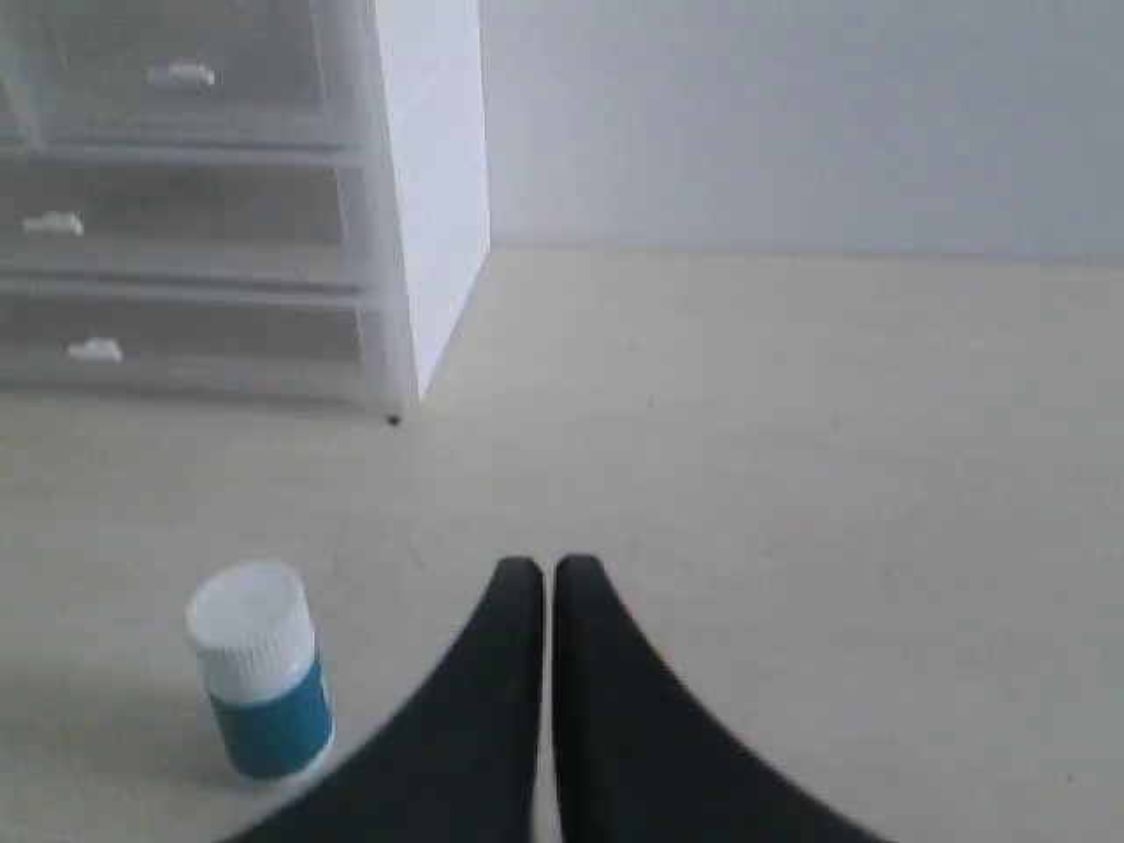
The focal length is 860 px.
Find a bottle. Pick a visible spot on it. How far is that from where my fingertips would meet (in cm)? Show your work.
Where the fingertips would meet: pixel (555, 613), depth ≈ 12.0 cm
Bottle: pixel (264, 671), depth ≈ 27.3 cm
Ahead = object depth − fingertip depth = 27.3 − 12.0 = 15.3 cm
Right of the fingertips ≈ -9.2 cm
Down from the fingertips ≈ 5.8 cm
Distance = √(ahead² + right² + down²) = √(15.3² + (-9.2)² + 5.8²) = 18.8 cm
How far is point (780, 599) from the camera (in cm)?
36.7
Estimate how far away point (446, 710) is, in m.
0.078
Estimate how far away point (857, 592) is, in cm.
37.0
